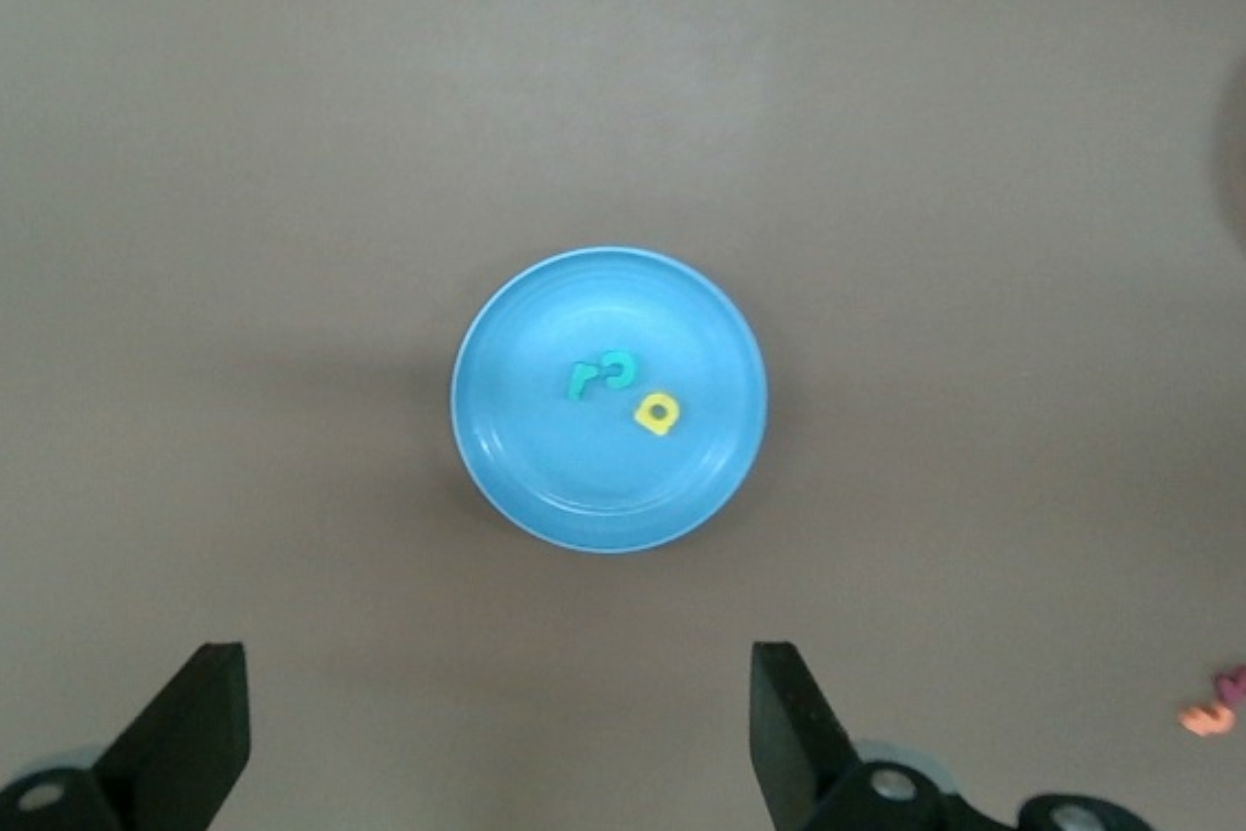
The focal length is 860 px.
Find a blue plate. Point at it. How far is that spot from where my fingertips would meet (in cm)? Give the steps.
Where the fingertips would meet: at (502, 661), depth: about 16.4 cm
Blue plate: at (609, 371), depth: about 55.3 cm
Forward = object depth - fingertip depth = 55.3 - 16.4 = 38.9 cm
Right of the fingertips: about 4.5 cm
Down from the fingertips: about -4.1 cm
Distance = sqrt(forward^2 + right^2 + down^2) = sqrt(38.9^2 + 4.5^2 + (-4.1)^2) = 39.4 cm
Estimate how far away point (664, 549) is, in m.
0.579
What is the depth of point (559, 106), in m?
0.535
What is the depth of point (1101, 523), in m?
0.572
